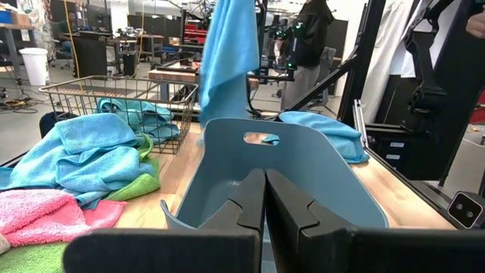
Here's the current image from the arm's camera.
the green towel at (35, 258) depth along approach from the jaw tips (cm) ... 8.1
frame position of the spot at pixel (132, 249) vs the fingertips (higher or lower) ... lower
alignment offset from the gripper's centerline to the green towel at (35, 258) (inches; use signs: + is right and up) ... [-8.2, -5.2]
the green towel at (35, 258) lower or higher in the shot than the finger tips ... lower
